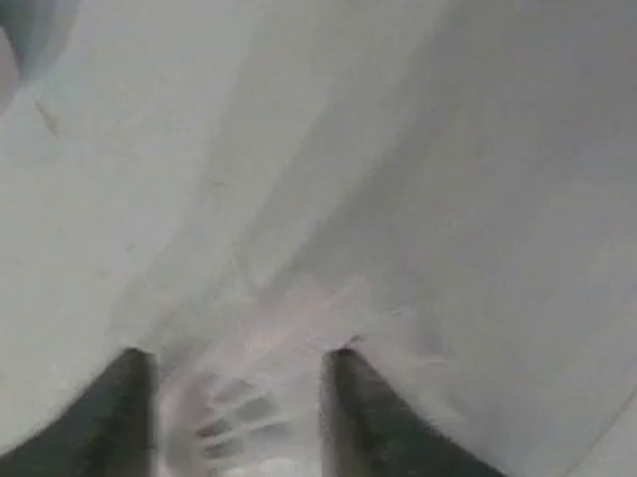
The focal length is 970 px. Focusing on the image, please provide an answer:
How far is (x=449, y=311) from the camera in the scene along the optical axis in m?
0.170

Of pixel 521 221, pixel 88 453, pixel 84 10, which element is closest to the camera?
pixel 88 453

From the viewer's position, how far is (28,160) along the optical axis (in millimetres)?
198

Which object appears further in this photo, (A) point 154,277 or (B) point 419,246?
(A) point 154,277

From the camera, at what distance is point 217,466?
20.4 centimetres

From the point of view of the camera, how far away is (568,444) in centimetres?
17.0

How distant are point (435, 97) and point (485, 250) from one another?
2.7 centimetres

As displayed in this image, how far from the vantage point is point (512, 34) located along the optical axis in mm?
151

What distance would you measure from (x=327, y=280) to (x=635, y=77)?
0.208ft

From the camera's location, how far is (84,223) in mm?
197

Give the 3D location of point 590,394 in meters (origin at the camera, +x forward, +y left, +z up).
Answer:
(0.165, -0.045, -0.026)

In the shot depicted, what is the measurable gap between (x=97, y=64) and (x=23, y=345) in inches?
2.82

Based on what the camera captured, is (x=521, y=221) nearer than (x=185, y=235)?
Yes

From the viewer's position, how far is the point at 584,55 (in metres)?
0.148

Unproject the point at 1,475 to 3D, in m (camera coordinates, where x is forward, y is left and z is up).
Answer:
(0.090, 0.030, -0.023)

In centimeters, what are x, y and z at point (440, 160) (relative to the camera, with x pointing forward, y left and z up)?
(16.2, -2.0, 1.3)

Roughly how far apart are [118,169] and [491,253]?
0.075 metres

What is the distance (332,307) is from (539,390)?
39 millimetres

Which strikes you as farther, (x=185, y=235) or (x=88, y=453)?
(x=185, y=235)

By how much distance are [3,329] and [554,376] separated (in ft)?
0.404

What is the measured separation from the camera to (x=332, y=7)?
0.528ft

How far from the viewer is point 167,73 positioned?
0.582 ft

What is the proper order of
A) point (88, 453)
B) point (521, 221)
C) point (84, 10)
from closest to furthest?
point (88, 453), point (521, 221), point (84, 10)
